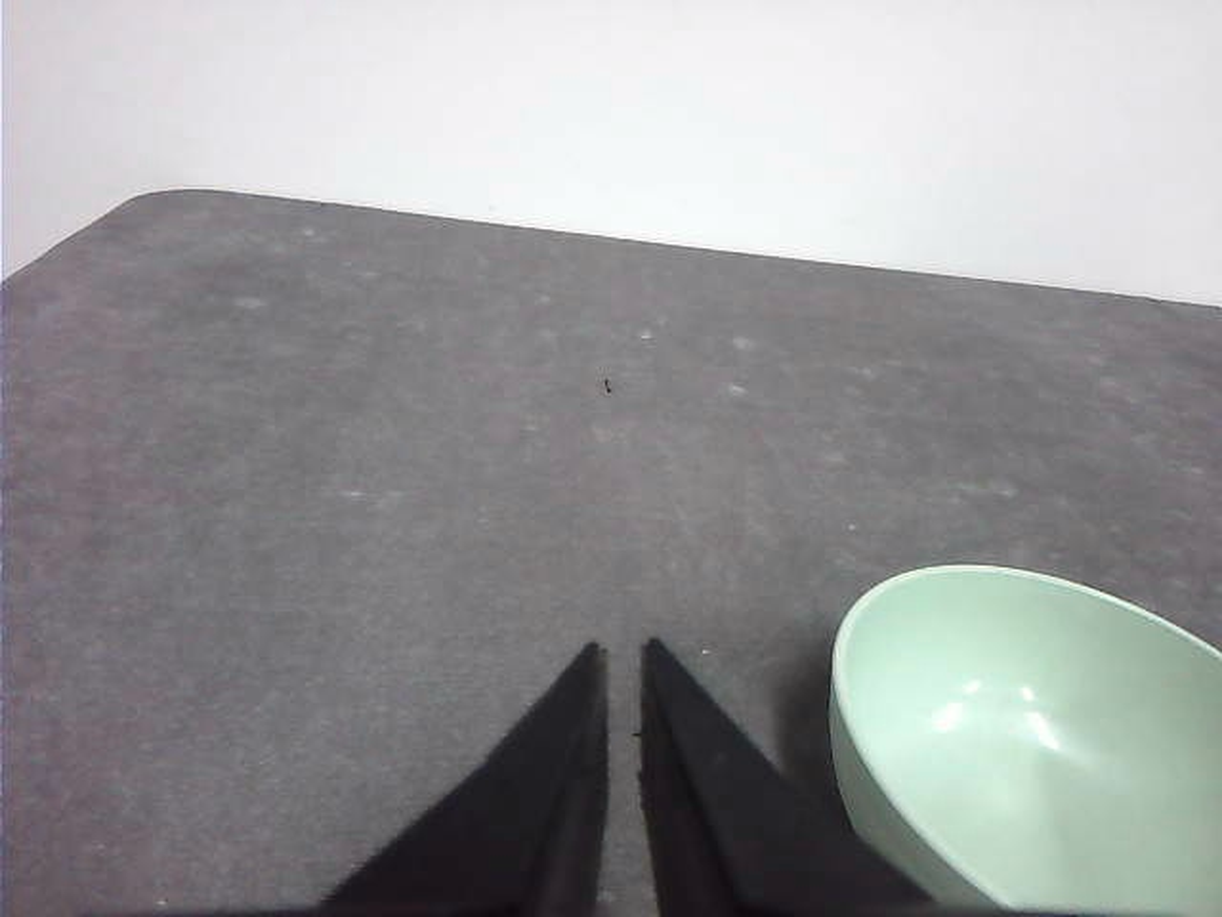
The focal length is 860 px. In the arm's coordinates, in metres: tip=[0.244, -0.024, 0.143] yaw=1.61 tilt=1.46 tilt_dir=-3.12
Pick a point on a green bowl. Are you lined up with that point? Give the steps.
Green bowl: at (1041, 736)
Where the gripper would land, going straight down: below the picture
Error right in the picture ≈ 0.153 m
Error up in the picture ≈ 0.120 m
Picture right, in the arm's axes = (cos(yaw), sin(yaw)) = (cos(1.61), sin(1.61)) = (-0.039, 0.999)
Picture up, in the arm's axes = (-sin(yaw), cos(yaw)) = (-0.999, -0.039)
Move = error right × picture right + error up × picture up = 0.153 × (-0.039, 0.999) + 0.120 × (-0.999, -0.039) = (-0.126, 0.148) m
Goal = tip + move = (0.244, -0.024) + (-0.126, 0.148) = (0.118, 0.124) m
Length of the move = √((-0.126)² + 0.148²) = 0.194 m
Lined up (within 0.02 m)? 0.194 ≥ 0.02, so no
